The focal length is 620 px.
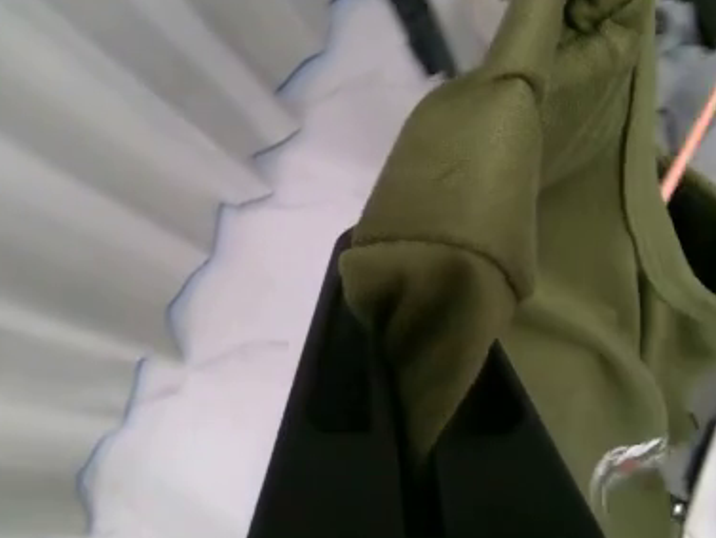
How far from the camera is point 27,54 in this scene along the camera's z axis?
0.927 metres

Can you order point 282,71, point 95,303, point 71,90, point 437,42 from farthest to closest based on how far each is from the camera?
point 282,71 → point 95,303 → point 71,90 → point 437,42

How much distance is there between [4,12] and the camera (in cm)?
87.4

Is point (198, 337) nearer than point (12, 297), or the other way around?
point (12, 297)

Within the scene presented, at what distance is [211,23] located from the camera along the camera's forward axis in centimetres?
116.8

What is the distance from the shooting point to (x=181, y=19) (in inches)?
43.26

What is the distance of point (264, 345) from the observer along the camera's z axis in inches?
50.79

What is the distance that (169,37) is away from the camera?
1110 millimetres

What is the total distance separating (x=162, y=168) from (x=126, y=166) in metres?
0.093

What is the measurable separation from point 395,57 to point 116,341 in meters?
0.871

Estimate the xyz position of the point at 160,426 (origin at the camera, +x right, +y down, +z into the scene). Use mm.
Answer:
(-427, 341, 1325)

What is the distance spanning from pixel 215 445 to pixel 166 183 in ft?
1.809

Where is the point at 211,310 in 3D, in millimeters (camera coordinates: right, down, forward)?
(-327, 94, 1377)

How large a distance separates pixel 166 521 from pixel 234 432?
0.751 ft

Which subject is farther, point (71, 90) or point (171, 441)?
point (171, 441)

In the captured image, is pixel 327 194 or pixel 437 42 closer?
pixel 437 42

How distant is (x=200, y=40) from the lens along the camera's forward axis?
114.9 centimetres

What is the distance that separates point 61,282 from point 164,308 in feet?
0.927

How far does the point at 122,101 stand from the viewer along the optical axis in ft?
3.557

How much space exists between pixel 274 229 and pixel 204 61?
0.387 metres

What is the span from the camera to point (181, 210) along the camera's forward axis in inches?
52.19

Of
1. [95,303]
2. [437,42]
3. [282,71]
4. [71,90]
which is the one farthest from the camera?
[282,71]

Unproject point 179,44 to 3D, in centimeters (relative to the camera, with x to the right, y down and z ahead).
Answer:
(-33.3, -41.9, 113.1)
